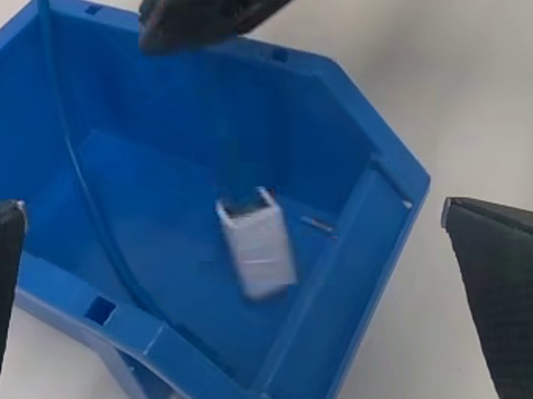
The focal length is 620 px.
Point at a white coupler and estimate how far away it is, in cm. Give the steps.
Pixel: (254, 246)
Opposite edges: (230, 253), (288, 234)
Size in pixels = √((288 − 230)² + (253 − 234)²) = 61 px
Actual size ≈ 2.2 cm
Distance = focal length × actual size / size in pixels = 620 × 2.2 / 61 = 22.4 cm
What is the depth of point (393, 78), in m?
0.301
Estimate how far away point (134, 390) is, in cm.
20.8
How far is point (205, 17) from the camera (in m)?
0.179
